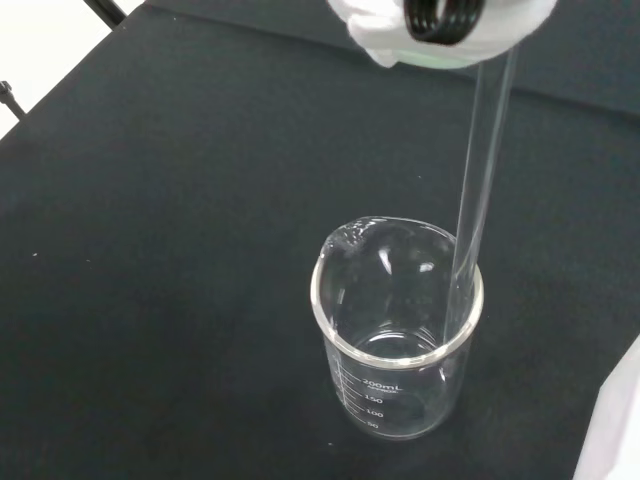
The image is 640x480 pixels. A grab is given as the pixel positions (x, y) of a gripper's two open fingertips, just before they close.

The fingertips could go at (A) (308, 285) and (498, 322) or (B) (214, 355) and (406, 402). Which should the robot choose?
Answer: A

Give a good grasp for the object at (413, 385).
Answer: [[292, 317], [502, 321]]

